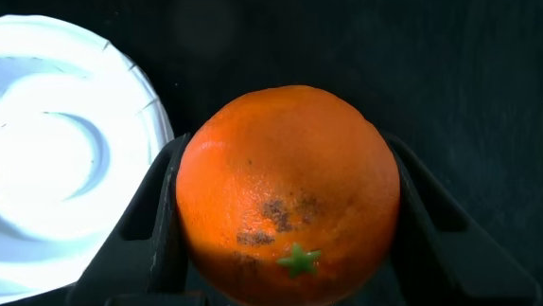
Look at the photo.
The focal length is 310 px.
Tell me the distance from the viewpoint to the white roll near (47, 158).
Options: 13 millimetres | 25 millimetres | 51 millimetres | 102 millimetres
102 millimetres
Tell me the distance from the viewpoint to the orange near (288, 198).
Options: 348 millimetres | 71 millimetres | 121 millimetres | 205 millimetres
71 millimetres
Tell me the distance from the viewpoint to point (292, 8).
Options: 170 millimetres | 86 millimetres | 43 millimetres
170 millimetres
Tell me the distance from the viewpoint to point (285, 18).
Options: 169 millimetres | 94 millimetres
169 millimetres
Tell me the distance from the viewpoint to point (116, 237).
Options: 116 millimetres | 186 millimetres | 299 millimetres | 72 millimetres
72 millimetres
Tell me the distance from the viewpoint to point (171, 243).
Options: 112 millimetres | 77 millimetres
77 millimetres
